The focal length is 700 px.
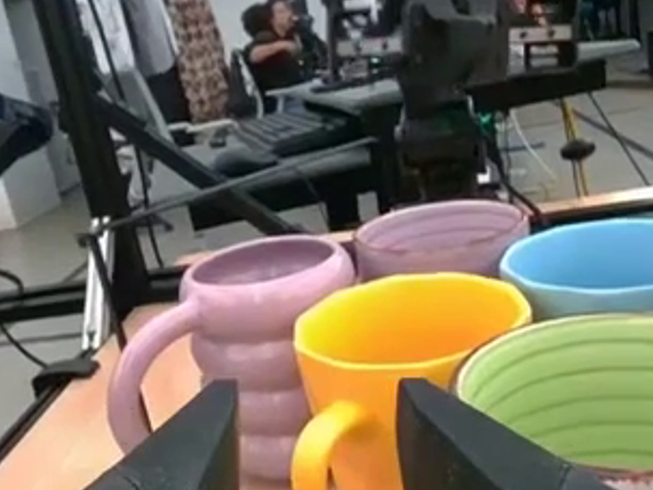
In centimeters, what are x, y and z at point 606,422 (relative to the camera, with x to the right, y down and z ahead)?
(8.8, 5.6, 22.6)

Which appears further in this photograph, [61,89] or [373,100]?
[373,100]

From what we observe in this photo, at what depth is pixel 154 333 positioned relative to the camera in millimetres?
304

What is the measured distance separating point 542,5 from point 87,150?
47.0 cm

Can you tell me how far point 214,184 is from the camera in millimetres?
743

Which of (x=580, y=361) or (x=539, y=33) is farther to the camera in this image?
(x=539, y=33)

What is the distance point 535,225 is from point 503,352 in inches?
22.76

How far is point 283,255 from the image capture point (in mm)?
366

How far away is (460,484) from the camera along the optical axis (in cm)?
8.1

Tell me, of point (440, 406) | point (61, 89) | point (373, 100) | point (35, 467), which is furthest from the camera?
point (373, 100)

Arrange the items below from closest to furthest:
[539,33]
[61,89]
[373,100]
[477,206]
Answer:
[477,206], [539,33], [61,89], [373,100]

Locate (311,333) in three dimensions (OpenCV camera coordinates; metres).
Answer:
(-0.007, 0.036, 0.280)

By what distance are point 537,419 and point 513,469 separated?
0.159m

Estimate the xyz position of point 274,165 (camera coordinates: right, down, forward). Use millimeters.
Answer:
(-83, -121, 1077)

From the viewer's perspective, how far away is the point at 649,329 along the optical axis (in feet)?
0.714

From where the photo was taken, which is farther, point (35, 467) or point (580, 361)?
point (35, 467)

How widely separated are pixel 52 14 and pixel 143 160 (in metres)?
0.178

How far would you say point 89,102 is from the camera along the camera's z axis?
0.731 meters

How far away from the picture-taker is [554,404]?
0.740 ft

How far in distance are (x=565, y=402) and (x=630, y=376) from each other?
21mm

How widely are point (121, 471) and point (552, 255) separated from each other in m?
0.286

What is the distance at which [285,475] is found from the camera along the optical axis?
33.2cm

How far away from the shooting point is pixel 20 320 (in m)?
0.817
